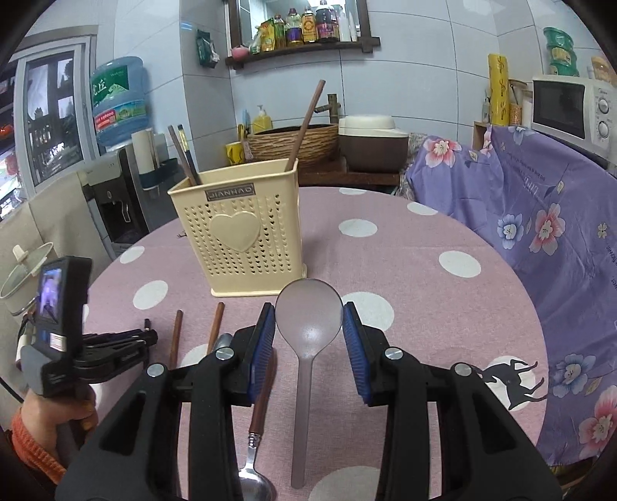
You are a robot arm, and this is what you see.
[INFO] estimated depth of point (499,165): 0.661 meters
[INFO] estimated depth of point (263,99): 1.042 meters
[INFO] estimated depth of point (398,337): 0.225 meters
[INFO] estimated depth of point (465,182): 0.609 meters
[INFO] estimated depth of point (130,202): 0.723 meters
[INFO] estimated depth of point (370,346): 0.084 meters
